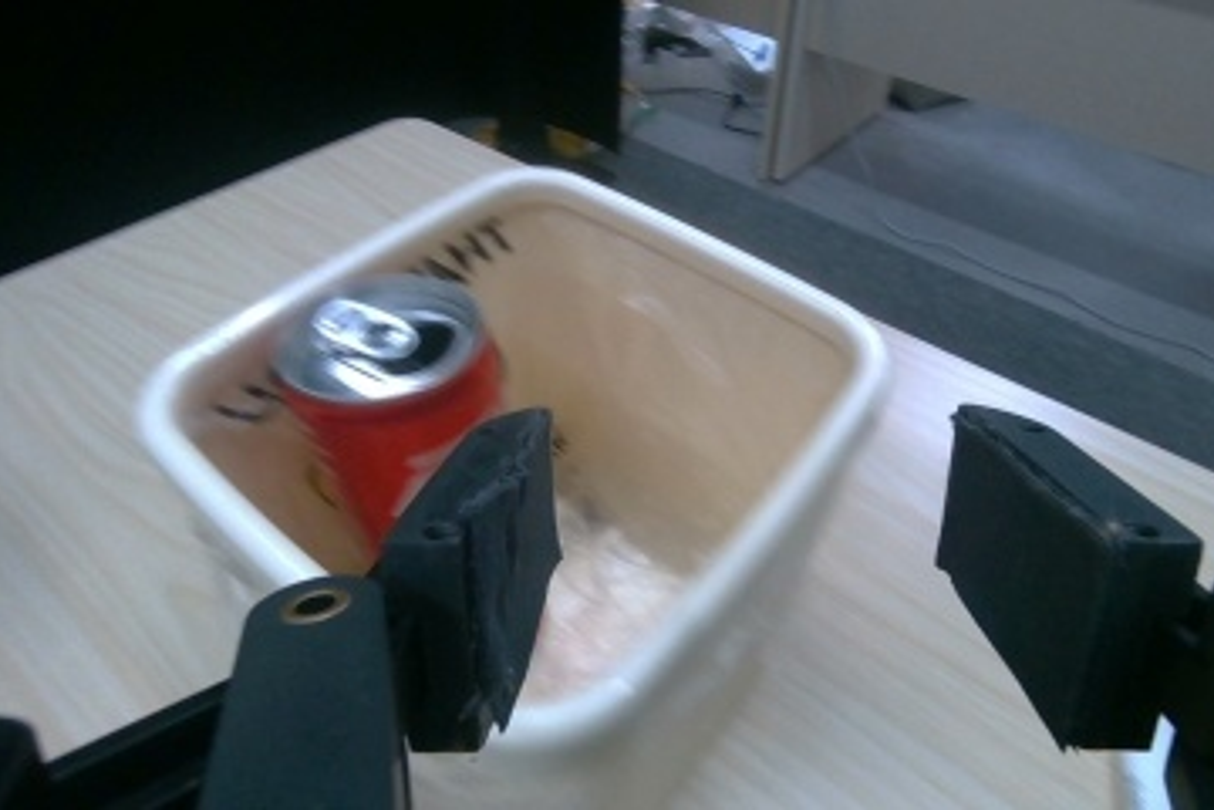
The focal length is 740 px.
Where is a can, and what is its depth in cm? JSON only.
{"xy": [389, 362], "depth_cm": 19.2}
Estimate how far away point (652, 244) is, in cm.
25.1
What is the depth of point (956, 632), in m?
0.31
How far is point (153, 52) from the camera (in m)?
0.93
